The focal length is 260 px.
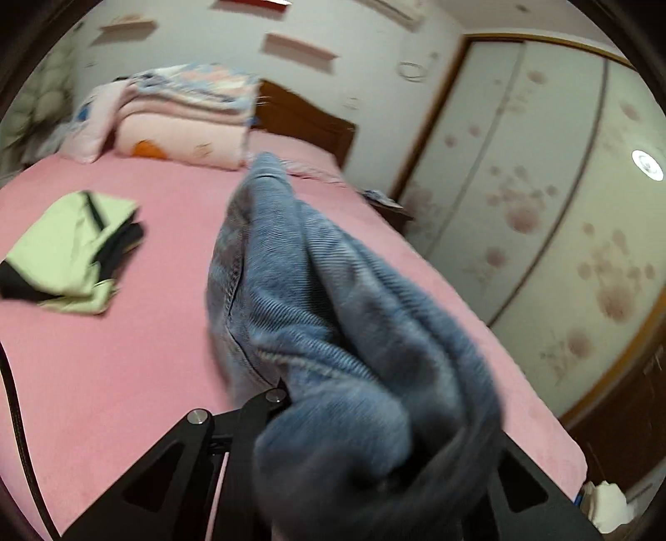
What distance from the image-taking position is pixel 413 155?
1.982m

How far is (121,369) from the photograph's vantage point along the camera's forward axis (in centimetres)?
20.7

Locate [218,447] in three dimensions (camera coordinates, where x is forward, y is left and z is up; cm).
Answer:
(6.2, 3.5, -5.1)

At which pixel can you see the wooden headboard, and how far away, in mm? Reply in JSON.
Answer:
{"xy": [308, 116], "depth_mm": 1489}

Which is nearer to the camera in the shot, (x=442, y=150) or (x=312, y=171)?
(x=312, y=171)

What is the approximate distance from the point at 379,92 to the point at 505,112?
98.0 centimetres

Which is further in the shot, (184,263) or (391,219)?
(391,219)

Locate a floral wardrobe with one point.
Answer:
(562, 229)

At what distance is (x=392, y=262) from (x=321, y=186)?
75.7 cm

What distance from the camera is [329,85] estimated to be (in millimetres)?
1463

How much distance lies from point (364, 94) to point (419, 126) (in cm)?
59.4

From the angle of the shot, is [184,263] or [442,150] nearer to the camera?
[184,263]

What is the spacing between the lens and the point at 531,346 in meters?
1.044

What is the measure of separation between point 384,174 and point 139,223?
2.041 metres

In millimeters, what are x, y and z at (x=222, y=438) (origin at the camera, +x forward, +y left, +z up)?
(63, 34, -48)

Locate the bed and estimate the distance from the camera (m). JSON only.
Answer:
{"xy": [125, 353], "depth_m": 0.225}

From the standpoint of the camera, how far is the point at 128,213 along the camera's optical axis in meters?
0.367

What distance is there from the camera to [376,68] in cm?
145.2

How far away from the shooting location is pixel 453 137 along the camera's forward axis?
162.6 centimetres

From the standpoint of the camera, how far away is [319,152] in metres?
1.539
